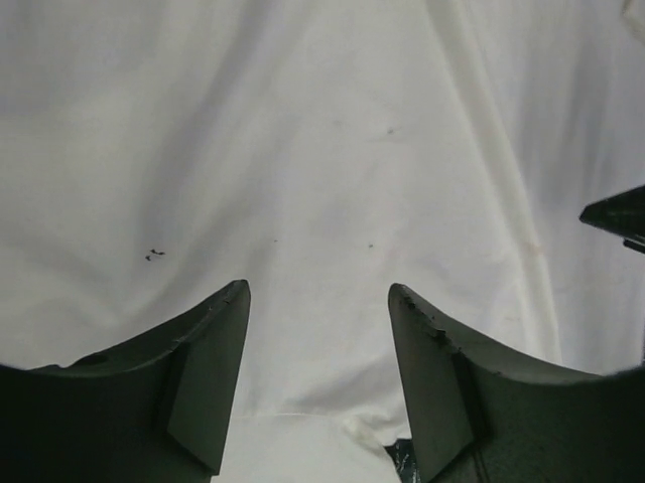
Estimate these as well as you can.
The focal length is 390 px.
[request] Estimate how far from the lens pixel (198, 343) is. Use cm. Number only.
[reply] 9.2
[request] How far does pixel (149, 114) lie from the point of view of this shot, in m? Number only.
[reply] 0.183
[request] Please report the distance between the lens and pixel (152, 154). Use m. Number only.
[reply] 0.186
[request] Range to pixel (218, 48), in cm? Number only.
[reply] 19.5
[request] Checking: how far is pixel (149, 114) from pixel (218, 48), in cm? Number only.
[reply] 4.8
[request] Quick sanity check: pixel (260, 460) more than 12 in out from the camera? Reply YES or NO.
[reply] NO.
